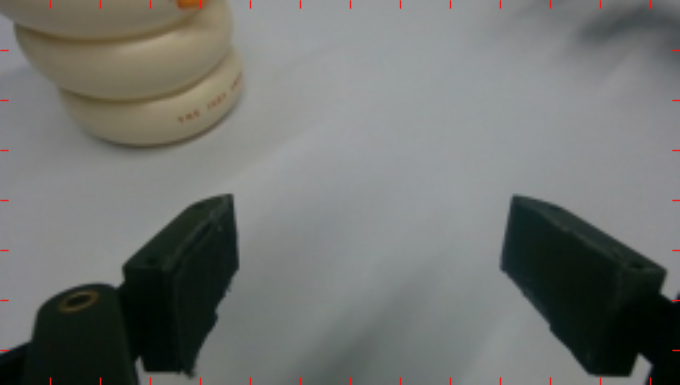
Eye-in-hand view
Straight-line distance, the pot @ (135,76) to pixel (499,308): 0.20 m.
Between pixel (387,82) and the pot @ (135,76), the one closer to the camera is the pot @ (135,76).
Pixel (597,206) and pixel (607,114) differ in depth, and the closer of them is pixel (597,206).
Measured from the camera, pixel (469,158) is 0.21 m away.
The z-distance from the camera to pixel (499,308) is 0.16 m.
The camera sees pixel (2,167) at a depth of 0.19 m.
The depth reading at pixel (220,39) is 0.18 m.
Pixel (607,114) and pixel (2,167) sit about 0.38 m from each other.
